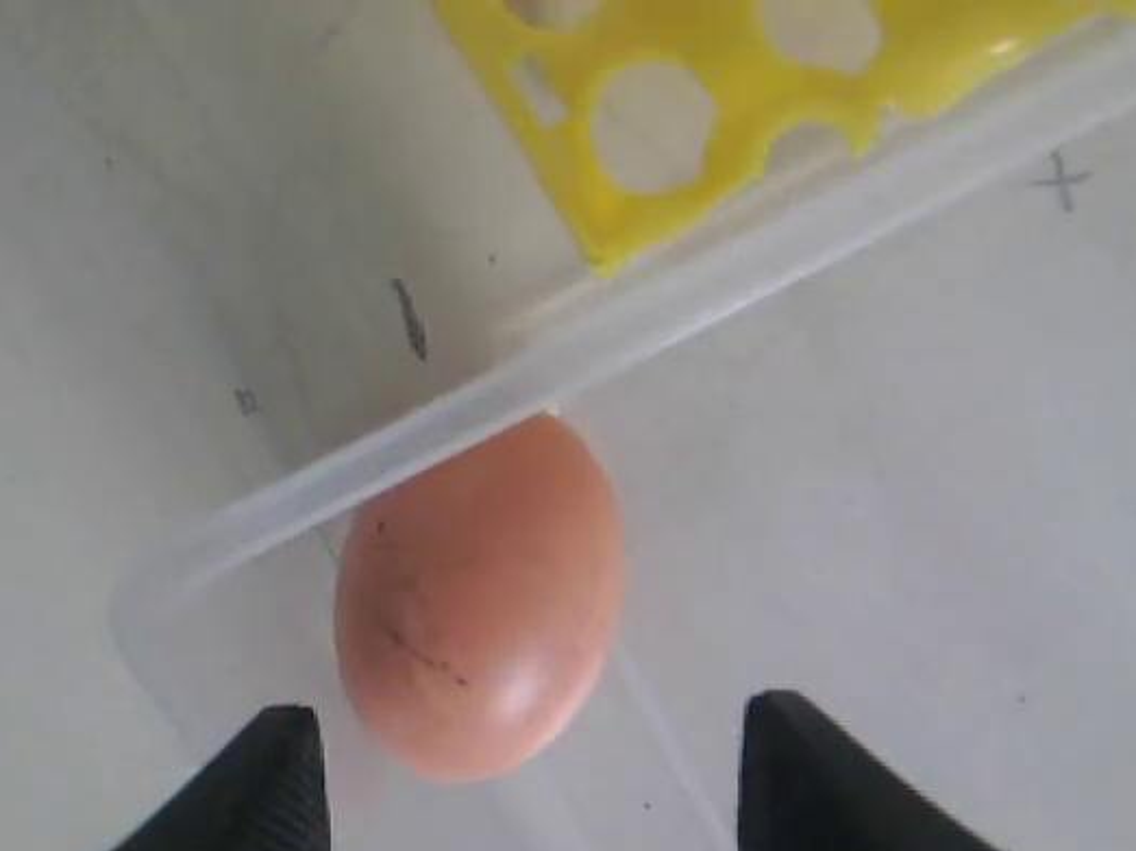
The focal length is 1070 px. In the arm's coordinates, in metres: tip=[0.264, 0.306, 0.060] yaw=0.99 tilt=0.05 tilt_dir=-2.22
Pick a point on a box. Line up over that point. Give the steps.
Box: at (410, 447)
Where the gripper would land: (534, 670)
Offset right in the picture ≈ -0.023 m
Offset up in the picture ≈ 0.015 m
Picture right, in the arm's axes = (cos(yaw), sin(yaw)) = (cos(0.99), sin(0.99)) = (0.549, 0.836)
Picture up, in the arm's axes = (-sin(yaw), cos(yaw)) = (-0.836, 0.549)
Move = offset right × picture right + offset up × picture up = -0.023 × (0.549, 0.836) + 0.015 × (-0.836, 0.549) = (-0.025, -0.011) m
New position = tip + move = (0.264, 0.306) + (-0.025, -0.011) = (0.239, 0.295) m
Length of the move = √((-0.025)² + (-0.011)²) = 0.027 m
Lined up to begin with (within 0.02 m)? 0.027 ≥ 0.02, so no
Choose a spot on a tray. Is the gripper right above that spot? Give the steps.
Tray: at (588, 196)
Where the gripper would land: (534, 670)
Offset right in the picture ≈ 0.004 m
Offset up in the picture ≈ 0.059 m
Picture right, in the arm's axes = (cos(yaw), sin(yaw)) = (cos(0.99), sin(0.99)) = (0.549, 0.836)
Picture up, in the arm's axes = (-sin(yaw), cos(yaw)) = (-0.836, 0.549)
Move = offset right × picture right + offset up × picture up = 0.004 × (0.549, 0.836) + 0.059 × (-0.836, 0.549) = (-0.047, 0.036) m
New position = tip + move = (0.264, 0.306) + (-0.047, 0.036) = (0.217, 0.342) m
Length of the move = √((-0.047)² + 0.036²) = 0.059 m
Lined up (within 0.02 m)? 0.059 ≥ 0.02, so no
